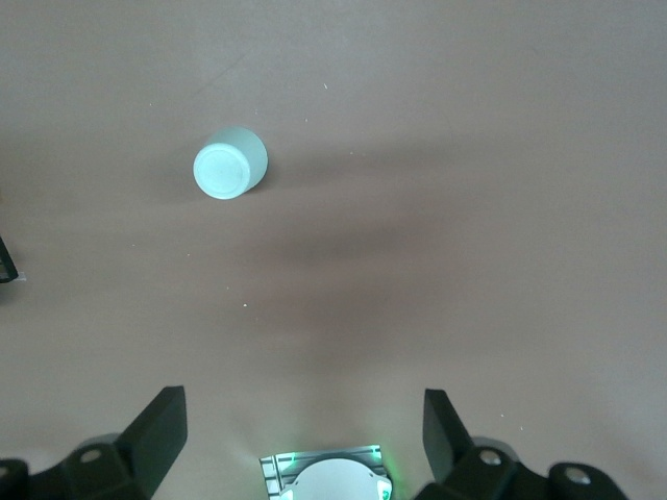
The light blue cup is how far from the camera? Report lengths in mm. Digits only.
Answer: 397
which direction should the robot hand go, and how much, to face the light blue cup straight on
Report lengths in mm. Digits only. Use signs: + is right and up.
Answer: [-91, 116]
